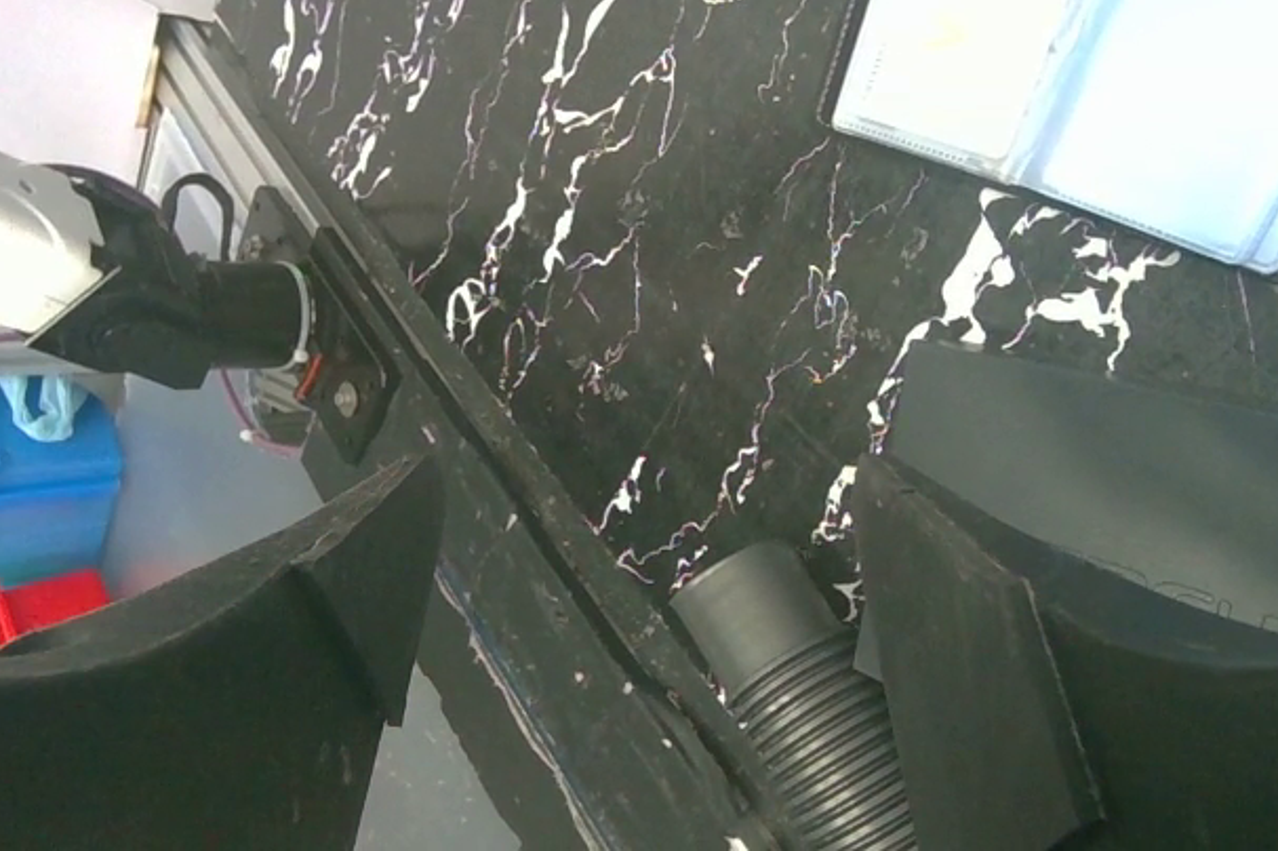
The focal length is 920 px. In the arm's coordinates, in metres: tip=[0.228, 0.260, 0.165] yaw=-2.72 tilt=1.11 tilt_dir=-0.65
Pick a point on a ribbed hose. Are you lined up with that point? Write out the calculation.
Ribbed hose: at (777, 645)
Going straight down, the gripper lands at: (979, 436)
Gap right in the image ≈ -0.062 m
Gap up in the image ≈ -0.064 m
Image right, in the arm's axes = (cos(yaw), sin(yaw)) = (cos(-2.72), sin(-2.72)) = (-0.912, -0.409)
Image up, in the arm's axes = (-sin(yaw), cos(yaw)) = (0.409, -0.912)
Move = gap right · image right + gap up · image up = -0.062 · (-0.912, -0.409) + (-0.064) · (0.409, -0.912) = (0.030, 0.084) m
Target = tip + move = (0.228, 0.260) + (0.030, 0.084) = (0.258, 0.344) m
Length of the move = √(0.030² + 0.084²) = 0.089 m
Lined up (within 0.02 m)? 0.089 ≥ 0.02, so no
